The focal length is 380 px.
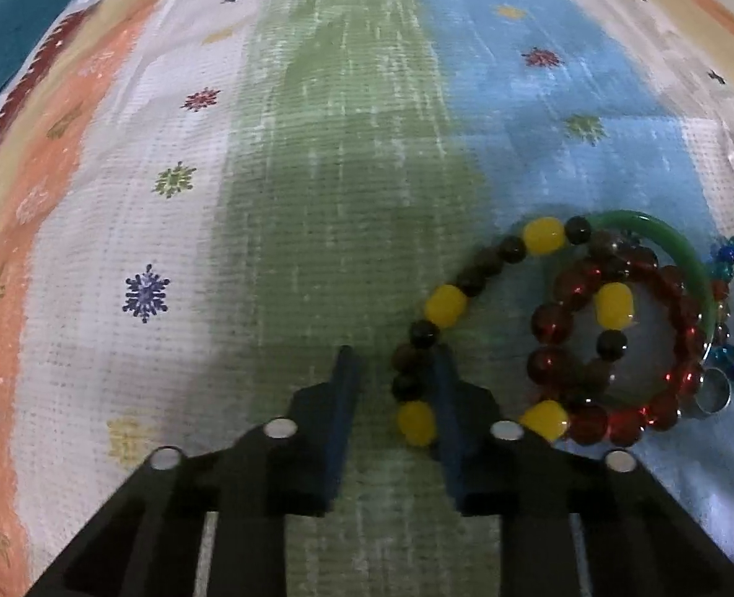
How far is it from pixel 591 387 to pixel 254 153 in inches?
6.20

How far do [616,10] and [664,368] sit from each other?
0.843 ft

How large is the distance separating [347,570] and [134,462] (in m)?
0.079

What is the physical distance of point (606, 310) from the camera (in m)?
0.099

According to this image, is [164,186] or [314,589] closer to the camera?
[314,589]

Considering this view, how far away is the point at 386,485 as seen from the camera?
0.335ft

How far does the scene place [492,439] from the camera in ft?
0.245

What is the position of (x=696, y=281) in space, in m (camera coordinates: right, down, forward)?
(0.124, -0.004, 0.104)

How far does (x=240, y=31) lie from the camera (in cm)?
19.1

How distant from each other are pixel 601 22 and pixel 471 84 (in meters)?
0.133

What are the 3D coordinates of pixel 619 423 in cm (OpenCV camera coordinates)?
(7.6, 4.0, 9.3)

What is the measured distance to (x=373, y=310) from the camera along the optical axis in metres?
0.124

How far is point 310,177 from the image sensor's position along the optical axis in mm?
146

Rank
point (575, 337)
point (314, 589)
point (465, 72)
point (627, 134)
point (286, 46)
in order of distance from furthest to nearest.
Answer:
1. point (286, 46)
2. point (465, 72)
3. point (627, 134)
4. point (575, 337)
5. point (314, 589)

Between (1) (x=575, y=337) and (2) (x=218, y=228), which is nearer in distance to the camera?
(1) (x=575, y=337)

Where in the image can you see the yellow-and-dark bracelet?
[448, 305]

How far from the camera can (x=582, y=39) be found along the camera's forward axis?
0.527ft

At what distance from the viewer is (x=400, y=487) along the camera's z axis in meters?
0.102
